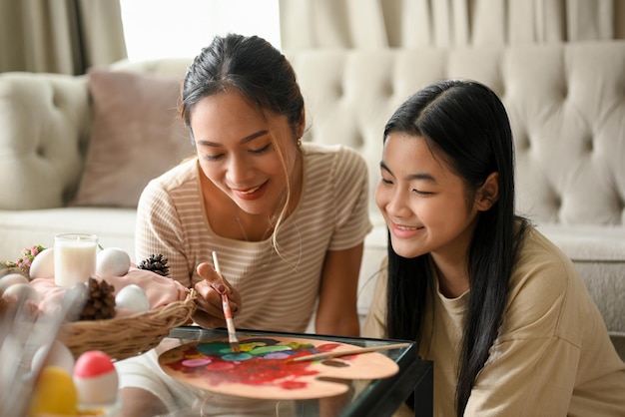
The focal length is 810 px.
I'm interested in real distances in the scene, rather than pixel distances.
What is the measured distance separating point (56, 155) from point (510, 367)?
1.77 metres

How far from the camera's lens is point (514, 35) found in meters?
2.70

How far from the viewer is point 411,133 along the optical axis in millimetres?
1380

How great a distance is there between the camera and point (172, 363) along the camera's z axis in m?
1.02

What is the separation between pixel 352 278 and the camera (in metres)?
1.75

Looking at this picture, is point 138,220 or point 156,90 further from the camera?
point 156,90

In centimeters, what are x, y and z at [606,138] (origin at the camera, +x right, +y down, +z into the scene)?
(80, -19, 221)

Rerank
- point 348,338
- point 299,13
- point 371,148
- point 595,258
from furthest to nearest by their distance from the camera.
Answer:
point 299,13
point 371,148
point 595,258
point 348,338

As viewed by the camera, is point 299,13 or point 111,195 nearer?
point 111,195

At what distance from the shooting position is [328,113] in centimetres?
250

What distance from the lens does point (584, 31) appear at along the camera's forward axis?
103 inches

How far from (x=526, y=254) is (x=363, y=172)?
48cm

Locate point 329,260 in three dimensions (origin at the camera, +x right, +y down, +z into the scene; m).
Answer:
(0.04, 0.11, 1.75)

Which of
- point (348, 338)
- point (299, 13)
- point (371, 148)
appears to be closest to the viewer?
point (348, 338)

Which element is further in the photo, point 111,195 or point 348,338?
point 111,195

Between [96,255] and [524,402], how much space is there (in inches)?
27.3

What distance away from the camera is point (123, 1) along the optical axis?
3289 millimetres

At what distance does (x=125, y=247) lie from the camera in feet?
7.11

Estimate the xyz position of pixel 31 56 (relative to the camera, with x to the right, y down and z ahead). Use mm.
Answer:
(-1146, -621, 3303)

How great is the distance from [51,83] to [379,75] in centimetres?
105

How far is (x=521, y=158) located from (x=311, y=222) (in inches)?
34.1

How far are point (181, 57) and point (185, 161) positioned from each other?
1432 mm

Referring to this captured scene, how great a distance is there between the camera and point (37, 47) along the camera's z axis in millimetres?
3260
